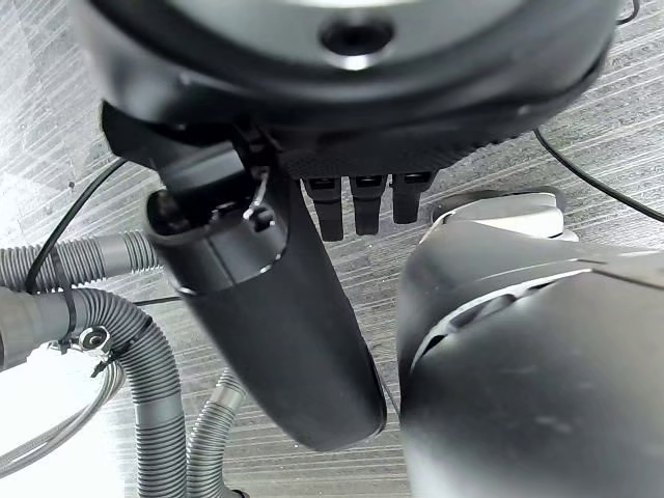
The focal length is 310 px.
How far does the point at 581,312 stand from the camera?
0.081 m

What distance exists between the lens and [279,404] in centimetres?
7.6

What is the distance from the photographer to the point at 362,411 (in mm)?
88

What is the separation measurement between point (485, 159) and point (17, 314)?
624 mm

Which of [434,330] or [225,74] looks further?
[434,330]

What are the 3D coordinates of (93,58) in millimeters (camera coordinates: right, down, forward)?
(-33, -28, 43)

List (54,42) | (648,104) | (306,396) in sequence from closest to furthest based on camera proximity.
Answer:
1. (306,396)
2. (648,104)
3. (54,42)

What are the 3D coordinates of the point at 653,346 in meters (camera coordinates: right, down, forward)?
(0.068, 0.018, 0.065)

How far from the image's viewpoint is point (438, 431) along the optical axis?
0.085 metres

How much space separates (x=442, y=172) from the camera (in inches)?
21.82

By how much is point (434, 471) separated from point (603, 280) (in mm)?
71

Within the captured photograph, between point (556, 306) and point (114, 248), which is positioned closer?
point (556, 306)

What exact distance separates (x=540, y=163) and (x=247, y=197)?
59.3 cm

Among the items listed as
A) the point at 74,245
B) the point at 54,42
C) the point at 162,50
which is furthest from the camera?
the point at 54,42

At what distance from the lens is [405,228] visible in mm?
597

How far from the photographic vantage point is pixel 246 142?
0.054 metres

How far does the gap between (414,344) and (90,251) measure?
327mm

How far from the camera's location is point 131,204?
75.8cm

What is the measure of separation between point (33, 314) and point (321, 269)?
12.36 inches

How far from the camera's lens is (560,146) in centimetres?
49.3

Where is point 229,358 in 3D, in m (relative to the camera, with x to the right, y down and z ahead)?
(-0.022, 0.022, 0.068)

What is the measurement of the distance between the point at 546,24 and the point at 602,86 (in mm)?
612

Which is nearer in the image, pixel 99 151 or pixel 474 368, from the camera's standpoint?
pixel 474 368
